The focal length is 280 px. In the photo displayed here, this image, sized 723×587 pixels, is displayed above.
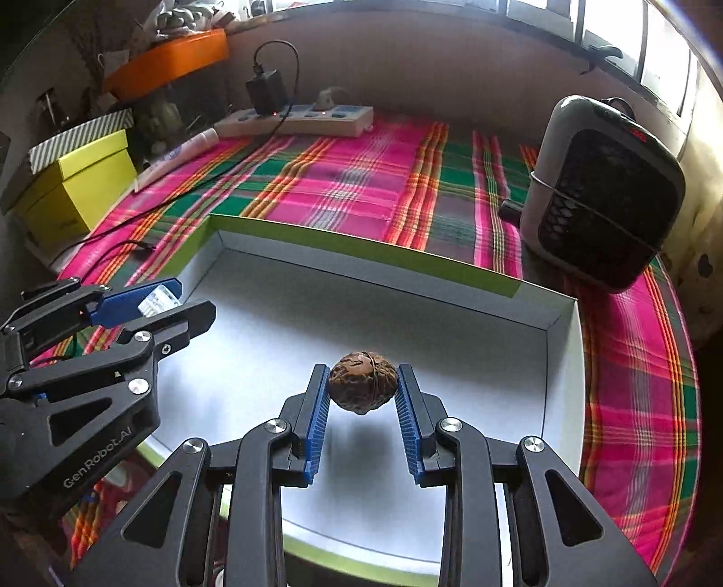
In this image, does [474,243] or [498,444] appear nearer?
[498,444]

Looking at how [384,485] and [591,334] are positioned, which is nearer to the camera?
[384,485]

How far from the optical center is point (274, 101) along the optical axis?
314 mm

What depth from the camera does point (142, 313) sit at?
109 millimetres

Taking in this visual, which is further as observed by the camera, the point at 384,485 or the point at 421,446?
the point at 384,485

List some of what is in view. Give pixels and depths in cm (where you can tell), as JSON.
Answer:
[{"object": "black charger", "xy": [266, 92], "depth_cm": 29.5}, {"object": "yellow box", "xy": [77, 190]}, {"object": "jar", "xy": [158, 301], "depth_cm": 11.3}, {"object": "grey heater", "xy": [606, 194]}, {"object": "brown walnut", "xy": [363, 382], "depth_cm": 10.0}]

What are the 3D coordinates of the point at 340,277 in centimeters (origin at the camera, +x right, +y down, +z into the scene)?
(-1.2, -1.6, 17.4)

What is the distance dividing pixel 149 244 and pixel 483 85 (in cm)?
50.7

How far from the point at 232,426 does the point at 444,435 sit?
106 millimetres

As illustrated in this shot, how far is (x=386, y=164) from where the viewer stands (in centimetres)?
26.4

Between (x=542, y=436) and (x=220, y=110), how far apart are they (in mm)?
689

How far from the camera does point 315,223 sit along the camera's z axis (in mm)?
206

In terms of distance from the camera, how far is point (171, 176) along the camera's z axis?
0.951 ft

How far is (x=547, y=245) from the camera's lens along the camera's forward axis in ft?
0.541

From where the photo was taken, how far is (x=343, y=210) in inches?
8.53

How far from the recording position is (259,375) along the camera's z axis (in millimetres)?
139

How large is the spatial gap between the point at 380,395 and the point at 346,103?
42.9 cm

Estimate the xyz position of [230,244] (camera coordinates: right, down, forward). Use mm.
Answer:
(-95, -43, 185)
